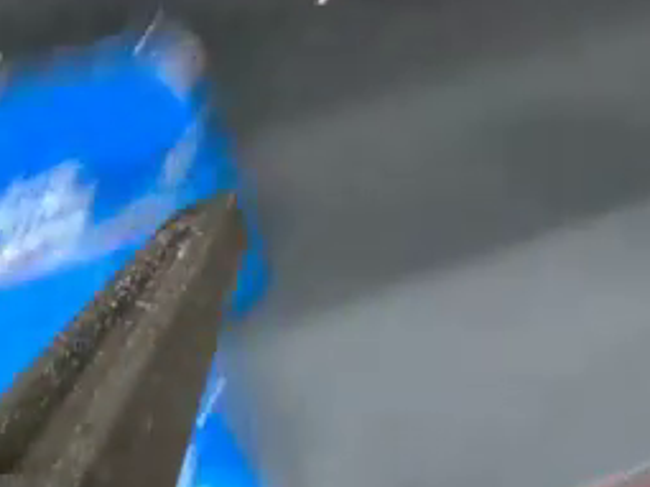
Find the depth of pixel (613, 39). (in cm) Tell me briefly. Looks like 46.1 cm.
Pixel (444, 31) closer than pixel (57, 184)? no
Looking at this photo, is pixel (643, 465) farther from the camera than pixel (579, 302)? no
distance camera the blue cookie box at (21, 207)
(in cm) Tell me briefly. 31.9 cm or so.
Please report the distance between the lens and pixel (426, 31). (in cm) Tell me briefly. Pixel (426, 31) sits about 47.7 cm away.
